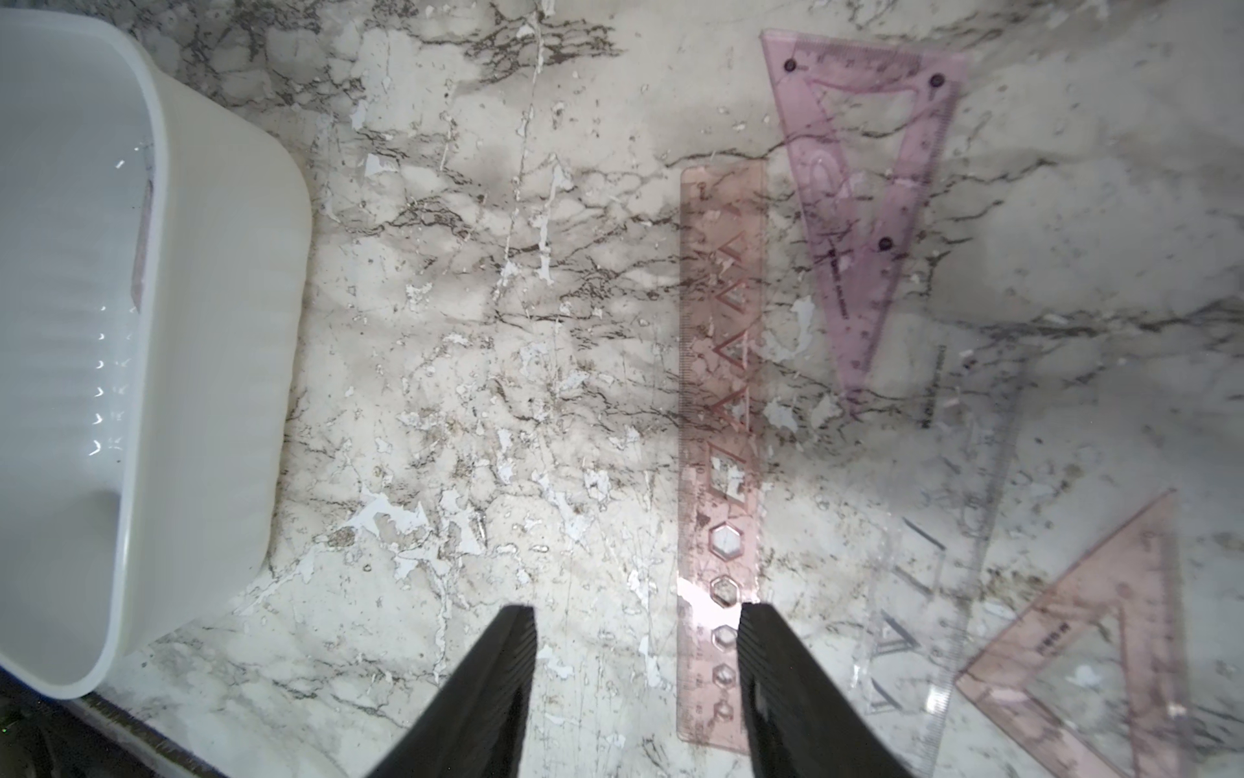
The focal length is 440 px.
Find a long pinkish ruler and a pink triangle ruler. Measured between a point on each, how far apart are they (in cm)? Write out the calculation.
Long pinkish ruler: at (723, 192), depth ≈ 16.1 cm
Pink triangle ruler: at (814, 66), depth ≈ 15.2 cm
Offset in the image plane ≈ 4.7 cm
Depth offset = 16.1 − 15.2 = 0.9 cm
Total distance = √(offset in the image plane² + depth offset²) = √(4.7² + 0.9²) = 4.8 cm
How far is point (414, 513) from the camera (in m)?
0.204
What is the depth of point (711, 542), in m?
0.168
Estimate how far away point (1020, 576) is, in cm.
14.3
